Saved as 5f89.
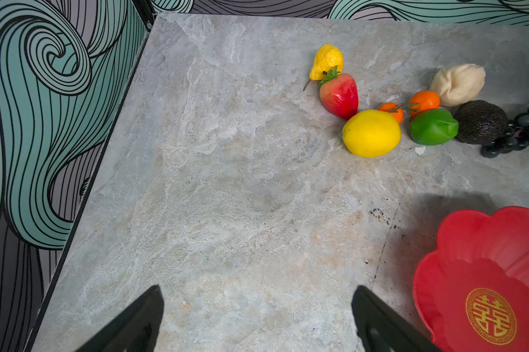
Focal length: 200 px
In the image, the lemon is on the right.
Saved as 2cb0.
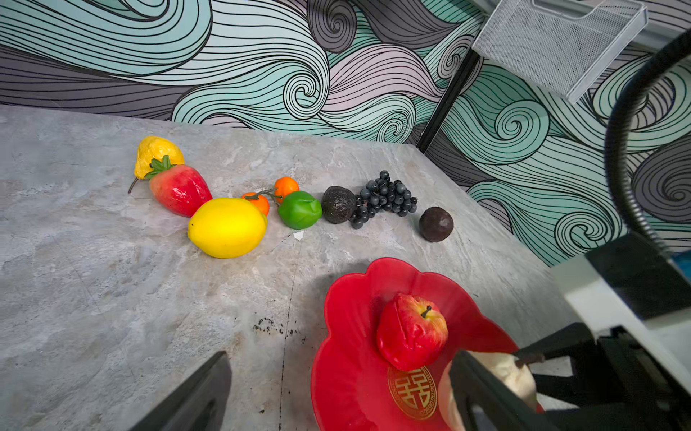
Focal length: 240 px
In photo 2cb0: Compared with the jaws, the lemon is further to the left in the image.
